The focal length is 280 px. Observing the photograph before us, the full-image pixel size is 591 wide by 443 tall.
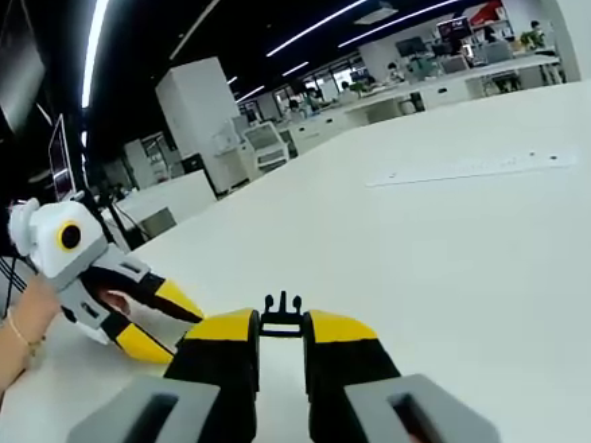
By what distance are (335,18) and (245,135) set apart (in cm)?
305.8

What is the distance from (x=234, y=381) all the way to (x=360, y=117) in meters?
3.010

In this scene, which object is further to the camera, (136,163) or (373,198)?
(136,163)

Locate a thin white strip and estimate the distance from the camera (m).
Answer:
[466, 167], 0.315 m

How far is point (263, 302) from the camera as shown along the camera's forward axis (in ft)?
0.783

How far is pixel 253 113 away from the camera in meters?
4.862

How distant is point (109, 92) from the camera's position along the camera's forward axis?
12.697 ft

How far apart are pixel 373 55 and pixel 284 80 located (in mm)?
1825

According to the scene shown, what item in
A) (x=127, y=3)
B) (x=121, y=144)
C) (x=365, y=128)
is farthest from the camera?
(x=121, y=144)

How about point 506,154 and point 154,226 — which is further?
point 154,226

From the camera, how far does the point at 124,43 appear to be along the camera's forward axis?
2751 millimetres

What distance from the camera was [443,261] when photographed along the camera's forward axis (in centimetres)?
19.1

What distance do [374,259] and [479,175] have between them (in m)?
0.175

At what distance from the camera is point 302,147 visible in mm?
3099

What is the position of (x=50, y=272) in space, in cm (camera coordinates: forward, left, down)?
(17.3, 20.8, 5.2)

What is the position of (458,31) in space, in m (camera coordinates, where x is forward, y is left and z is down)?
(3.403, -2.835, -3.092)

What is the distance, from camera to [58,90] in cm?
272.2

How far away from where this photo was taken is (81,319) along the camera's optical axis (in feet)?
0.595
